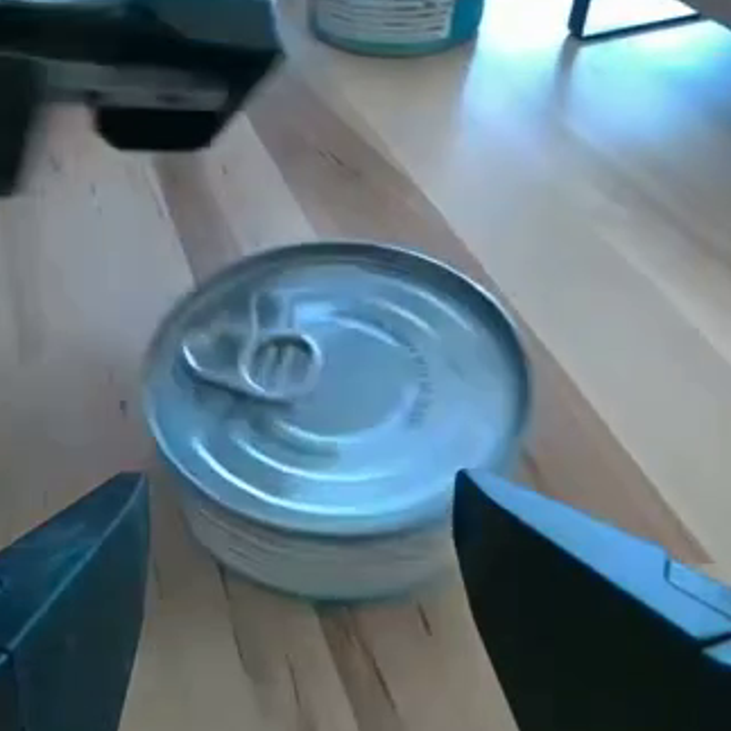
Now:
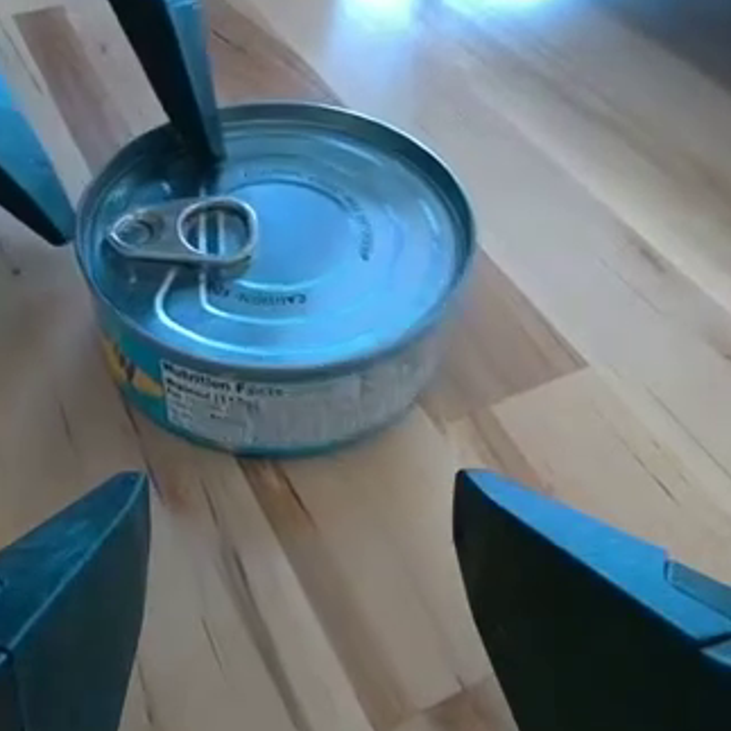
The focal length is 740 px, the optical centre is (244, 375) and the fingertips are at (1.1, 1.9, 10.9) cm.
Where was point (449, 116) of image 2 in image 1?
[567, 256]
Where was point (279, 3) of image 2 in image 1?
[399, 128]
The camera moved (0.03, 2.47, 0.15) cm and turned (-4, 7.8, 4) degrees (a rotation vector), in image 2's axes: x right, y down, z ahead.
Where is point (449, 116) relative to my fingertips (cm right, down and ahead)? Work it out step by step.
Match in image 1: (567, 256)
Lens distortion: small
Corrected for the turn = (567, 256) rotated by (4, -7.8, -4) degrees = (446, 191)
Parallax in y = 191 - 116 = 75 px
Pixels from centre = 191 - 375 = -184 px
Depth = (focal length * move down - pixels from centre * move ahead) / parallax = (740 * 2.47 - (-184) * 0.15) / 75 = (1827.8 - (-27.6)) / 75 = 1855.4 / 75 = 24.7 cm
Right of the camera = (x - centre x) * depth / focal length = (449 - 244) * 24.7 / 740 = 6.8 cm
Down from the camera = (y - centre y) * depth / focal length = (116 - 375) * 24.7 / 740 = -8.6 cm
Offset = (right, down, depth) - fingertips = (6.8, -8.6, 24.7) - (1.1, 1.9, 10.9) = (5.7, -10.5, 13.8) cm
If I closed now, would that point be between the fingertips? no
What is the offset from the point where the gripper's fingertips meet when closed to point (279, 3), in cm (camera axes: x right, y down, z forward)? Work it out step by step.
Match in image 1: (399, 128)
Lens distortion: small
Corrected for the turn = (399, 128) rotated by (4, -7.8, -4) degrees = (279, 67)
Parallax in y = 67 - 3 = 64 px
Pixels from centre = 67 - 375 = -308 px
Depth = (focal length * move down - pixels from centre * move ahead) / parallax = (740 * 2.47 - (-308) * 0.15) / 64 = (1827.8 - (-46.2)) / 64 = 1874 / 64 = 29.3 cm
Right of the camera = (x - centre x) * depth / focal length = (279 - 244) * 29.3 / 740 = 1.4 cm
Down from the camera = (y - centre y) * depth / focal length = (3 - 375) * 29.3 / 740 = -14.7 cm
Offset = (right, down, depth) - fingertips = (1.4, -14.7, 29.3) - (1.1, 1.9, 10.9) = (0.3, -16.6, 18.4) cm
If I closed now, would that point be between the fingertips? no
